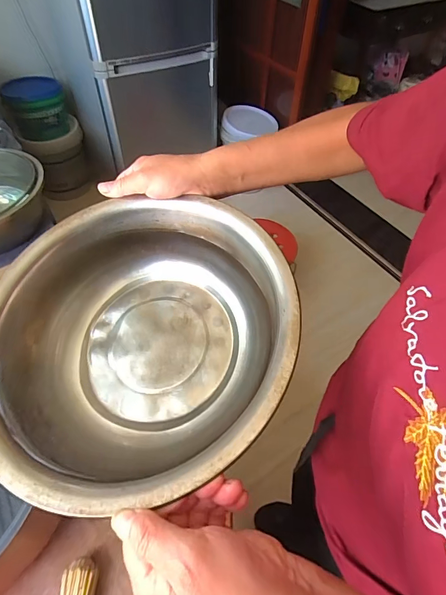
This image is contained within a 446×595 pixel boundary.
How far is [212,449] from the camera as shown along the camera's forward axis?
273 mm

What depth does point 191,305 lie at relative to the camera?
1.340ft

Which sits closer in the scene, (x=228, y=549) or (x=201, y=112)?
(x=228, y=549)

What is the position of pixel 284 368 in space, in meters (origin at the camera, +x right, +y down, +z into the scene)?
(0.048, 0.051, 0.288)

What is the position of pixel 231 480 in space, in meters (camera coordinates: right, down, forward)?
(0.007, 0.120, 0.265)

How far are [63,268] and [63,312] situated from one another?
0.047 m

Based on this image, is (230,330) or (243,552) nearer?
(243,552)

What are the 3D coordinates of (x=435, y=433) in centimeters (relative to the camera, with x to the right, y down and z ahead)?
(13.2, 8.0, 23.1)

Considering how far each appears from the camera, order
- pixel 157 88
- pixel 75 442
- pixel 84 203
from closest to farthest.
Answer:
1. pixel 75 442
2. pixel 157 88
3. pixel 84 203

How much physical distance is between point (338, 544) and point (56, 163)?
2.021 meters

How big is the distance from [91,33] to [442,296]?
147.2 cm

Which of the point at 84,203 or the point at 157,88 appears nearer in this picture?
the point at 157,88

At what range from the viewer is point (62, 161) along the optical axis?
73.68 inches

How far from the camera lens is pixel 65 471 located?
0.289 metres

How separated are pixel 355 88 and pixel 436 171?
8.028 feet

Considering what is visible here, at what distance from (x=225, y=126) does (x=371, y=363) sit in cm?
189.4

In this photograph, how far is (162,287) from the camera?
1.380ft

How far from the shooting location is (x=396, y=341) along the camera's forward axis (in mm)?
258

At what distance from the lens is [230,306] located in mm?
404

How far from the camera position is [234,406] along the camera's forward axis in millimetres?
353

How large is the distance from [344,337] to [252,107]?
52.55 inches

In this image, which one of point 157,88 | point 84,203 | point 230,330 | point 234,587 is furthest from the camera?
point 84,203

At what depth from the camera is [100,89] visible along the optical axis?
1368mm
